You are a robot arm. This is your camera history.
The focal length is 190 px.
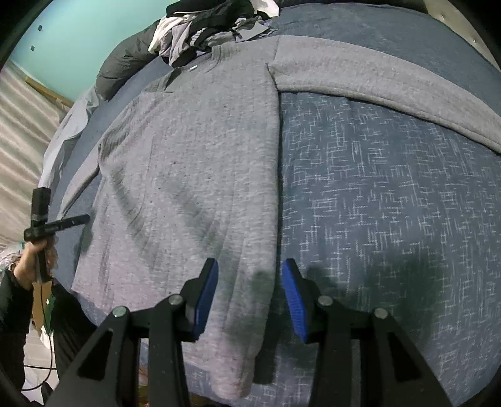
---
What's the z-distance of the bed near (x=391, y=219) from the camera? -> It's about 13.1 centimeters away.
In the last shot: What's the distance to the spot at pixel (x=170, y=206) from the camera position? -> The depth is 24.2 centimeters.
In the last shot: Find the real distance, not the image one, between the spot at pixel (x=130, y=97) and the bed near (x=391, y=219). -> About 84.0 centimeters apart.
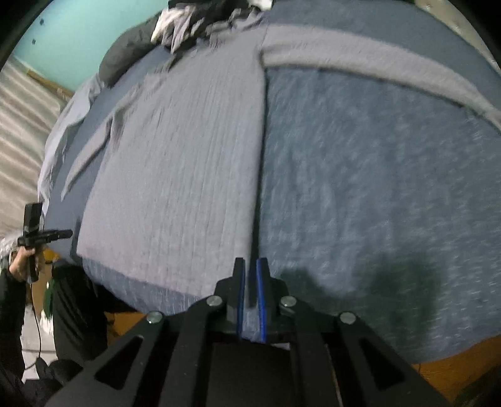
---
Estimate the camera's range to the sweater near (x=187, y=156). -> Its depth is about 25.9 centimeters.
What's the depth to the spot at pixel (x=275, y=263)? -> Approximately 17.0 centimeters.
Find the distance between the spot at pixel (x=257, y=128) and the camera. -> Maybe 22.3 centimeters.
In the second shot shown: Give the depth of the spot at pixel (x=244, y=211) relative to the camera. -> 19.1 centimeters from the camera.
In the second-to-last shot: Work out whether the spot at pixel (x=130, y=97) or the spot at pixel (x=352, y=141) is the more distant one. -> The spot at pixel (x=130, y=97) sits farther back.
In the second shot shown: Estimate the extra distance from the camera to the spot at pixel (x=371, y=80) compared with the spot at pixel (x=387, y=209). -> Around 4.1 centimeters, I think.
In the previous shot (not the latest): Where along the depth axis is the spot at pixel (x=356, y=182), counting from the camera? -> About 15.5 centimeters from the camera.
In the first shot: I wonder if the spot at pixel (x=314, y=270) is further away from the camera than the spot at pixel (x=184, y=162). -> no
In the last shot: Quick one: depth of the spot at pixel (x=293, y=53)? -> About 23.9 centimeters from the camera.
